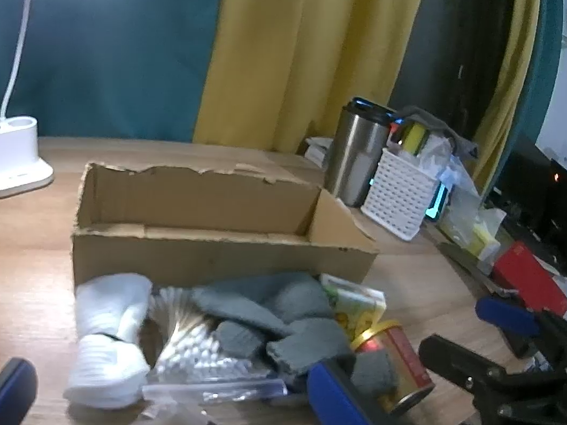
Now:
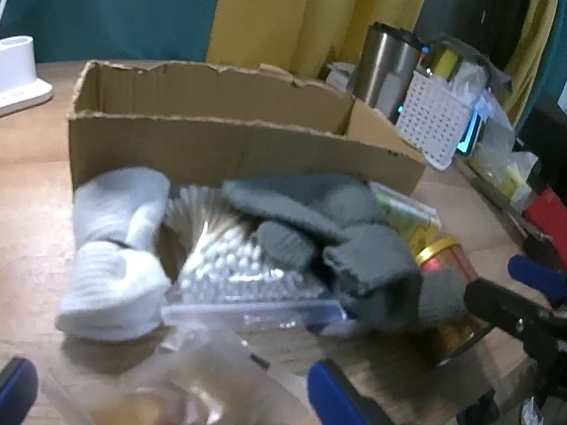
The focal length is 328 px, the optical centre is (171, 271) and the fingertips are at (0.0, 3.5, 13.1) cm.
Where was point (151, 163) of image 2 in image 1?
[138, 268]
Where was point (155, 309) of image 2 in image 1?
[138, 388]
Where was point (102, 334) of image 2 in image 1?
[99, 404]
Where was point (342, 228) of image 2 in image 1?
[286, 323]
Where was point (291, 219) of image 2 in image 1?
[244, 319]
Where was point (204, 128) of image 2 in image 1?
[180, 244]
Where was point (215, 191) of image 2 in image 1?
[188, 293]
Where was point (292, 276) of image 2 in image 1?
[244, 363]
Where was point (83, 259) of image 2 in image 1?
[84, 347]
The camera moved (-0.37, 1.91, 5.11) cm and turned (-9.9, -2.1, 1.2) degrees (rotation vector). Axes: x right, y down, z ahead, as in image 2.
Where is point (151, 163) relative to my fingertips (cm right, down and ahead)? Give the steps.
Match in image 1: (138, 268)
Lens distortion: too large to triangulate
Estimated depth ≈ 17.2 cm
Right of the camera ≈ -1.1 cm
Down from the camera ≈ -5.9 cm
Offset = (right, down, depth) - fingertips = (-1.1, -5.9, 17.2) - (0.0, 3.5, 13.1) = (-1.1, -9.4, 4.1) cm
Would closing now pinch that exact spot? no
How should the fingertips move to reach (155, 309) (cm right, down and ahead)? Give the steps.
Match in image 1: (138, 388)
Lens distortion: too large to triangulate
Estimated depth ≈ 13.6 cm
Right of the camera = (x - centre x) × depth / focal length = (155 - 171) × 13.6 / 328 = -0.7 cm
Down from the camera = (y - centre y) × depth / focal length = (309 - 271) × 13.6 / 328 = 1.6 cm
Offset = (right, down, depth) - fingertips = (-0.7, 1.6, 13.6) - (0.0, 3.5, 13.1) = (-0.7, -1.9, 0.5) cm
Would closing now pinch that exact spot? maybe
